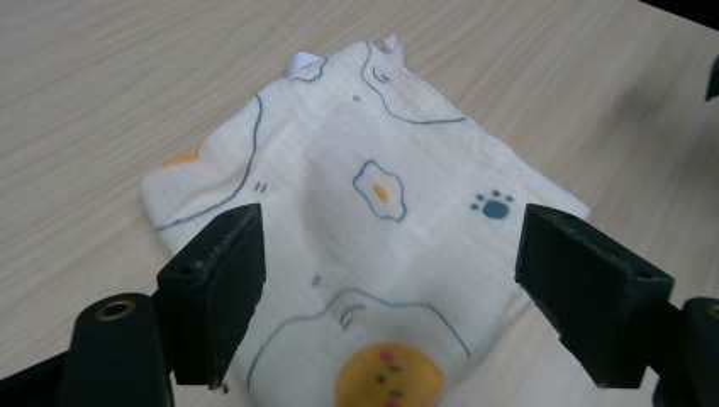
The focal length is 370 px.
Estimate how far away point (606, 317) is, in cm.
7.0
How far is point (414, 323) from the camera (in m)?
0.14
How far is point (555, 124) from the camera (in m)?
0.21
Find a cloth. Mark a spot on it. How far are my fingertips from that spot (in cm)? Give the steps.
Where the fingertips would meet: at (391, 228), depth ≈ 11.4 cm
Cloth: at (392, 190), depth ≈ 16.5 cm
Forward = object depth − fingertip depth = 16.5 − 11.4 = 5.1 cm
Right of the fingertips ≈ 0.5 cm
Down from the fingertips ≈ -1.3 cm
Distance = √(forward² + right² + down²) = √(5.1² + 0.5² + (-1.3)²) = 5.3 cm
